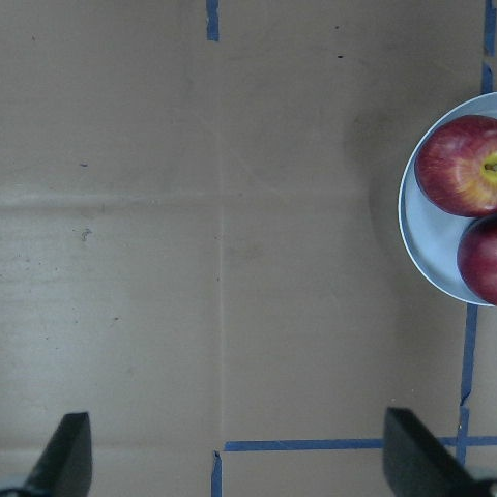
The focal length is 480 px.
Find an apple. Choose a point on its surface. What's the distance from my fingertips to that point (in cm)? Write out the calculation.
Where the fingertips would meet: pixel (234, 423), depth ≈ 16.0 cm
Apple: pixel (471, 165), depth ≈ 35.3 cm
Ahead = object depth - fingertip depth = 35.3 - 16.0 = 19.3 cm
Right of the fingertips ≈ 18.9 cm
Down from the fingertips ≈ -12.0 cm
Total distance = sqrt(ahead^2 + right^2 + down^2) = sqrt(19.3^2 + 18.9^2 + (-12.0)^2) = 29.6 cm
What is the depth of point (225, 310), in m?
0.442
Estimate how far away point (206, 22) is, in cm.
40.3
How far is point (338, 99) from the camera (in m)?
0.414
